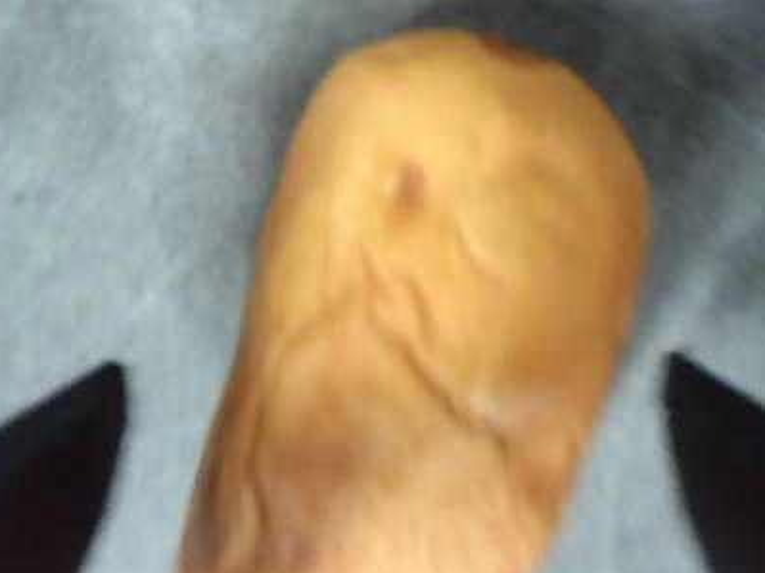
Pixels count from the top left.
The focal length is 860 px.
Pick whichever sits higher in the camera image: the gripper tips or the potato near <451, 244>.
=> the potato near <451, 244>
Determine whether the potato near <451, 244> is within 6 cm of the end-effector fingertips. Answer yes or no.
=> yes
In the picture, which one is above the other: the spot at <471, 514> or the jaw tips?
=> the jaw tips
